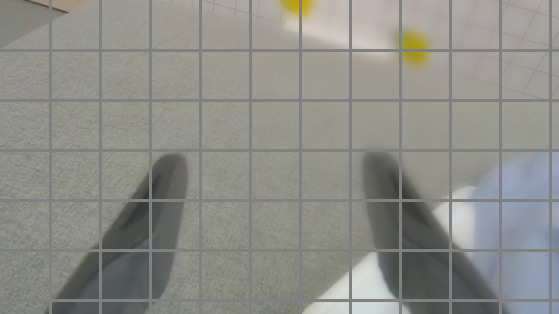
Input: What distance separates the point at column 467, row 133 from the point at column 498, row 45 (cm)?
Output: Approx. 63.2 cm.
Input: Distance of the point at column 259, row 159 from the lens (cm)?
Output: Approx. 25.4 cm.
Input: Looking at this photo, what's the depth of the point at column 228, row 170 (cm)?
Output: Approx. 24.4 cm.
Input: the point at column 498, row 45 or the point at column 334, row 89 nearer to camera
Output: The point at column 334, row 89.
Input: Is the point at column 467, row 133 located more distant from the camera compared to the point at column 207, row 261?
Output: Yes.
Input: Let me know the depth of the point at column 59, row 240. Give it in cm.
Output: Approx. 19.7 cm.
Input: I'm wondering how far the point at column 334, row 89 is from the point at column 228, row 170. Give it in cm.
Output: Approx. 12.1 cm.
